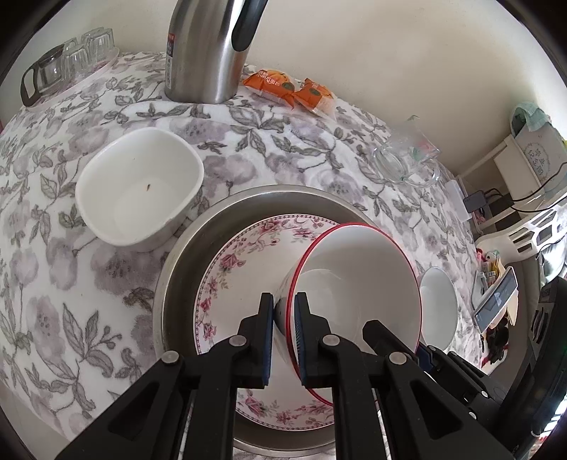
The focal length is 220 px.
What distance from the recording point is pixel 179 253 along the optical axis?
5.44 inches

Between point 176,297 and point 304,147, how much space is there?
0.266 m

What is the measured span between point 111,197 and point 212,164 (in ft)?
0.408

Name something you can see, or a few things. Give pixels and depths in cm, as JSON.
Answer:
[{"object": "floral plate", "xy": [244, 269], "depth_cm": 17.4}]

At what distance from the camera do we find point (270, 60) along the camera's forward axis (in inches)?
14.30

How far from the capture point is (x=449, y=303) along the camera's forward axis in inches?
9.60

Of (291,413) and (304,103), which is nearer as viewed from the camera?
(291,413)

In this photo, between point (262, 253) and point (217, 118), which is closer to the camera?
point (262, 253)

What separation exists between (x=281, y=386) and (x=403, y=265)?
134 mm

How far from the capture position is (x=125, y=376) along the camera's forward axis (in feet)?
0.433

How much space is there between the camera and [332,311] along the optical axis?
0.158 m

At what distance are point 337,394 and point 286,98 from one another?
383mm

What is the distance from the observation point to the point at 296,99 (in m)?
0.308

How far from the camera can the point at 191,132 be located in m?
0.239

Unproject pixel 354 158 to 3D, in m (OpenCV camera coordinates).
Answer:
(0.116, -0.137, 0.319)

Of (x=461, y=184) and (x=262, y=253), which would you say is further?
(x=461, y=184)

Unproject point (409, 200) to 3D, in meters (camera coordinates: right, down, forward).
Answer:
(0.234, -0.080, 0.349)

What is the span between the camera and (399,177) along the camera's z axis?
0.337m
